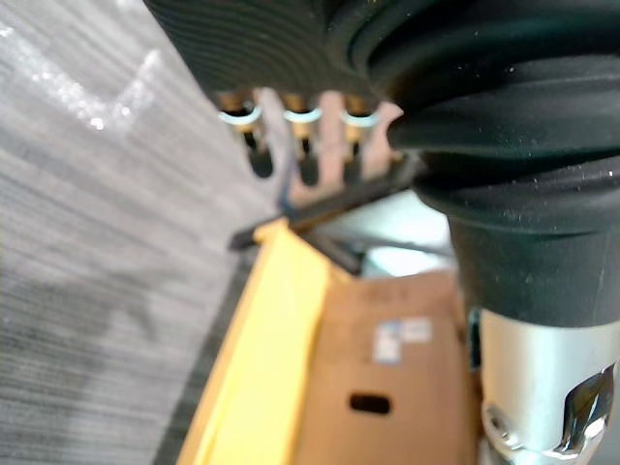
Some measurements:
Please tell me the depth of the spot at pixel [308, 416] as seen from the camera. 48.4 centimeters.
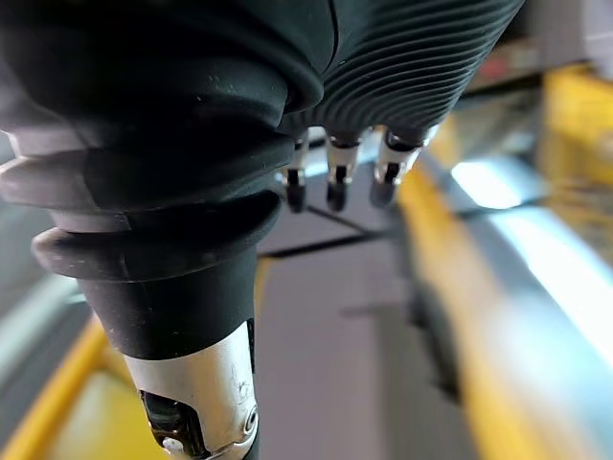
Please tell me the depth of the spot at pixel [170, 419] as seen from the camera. 7.5 centimeters.
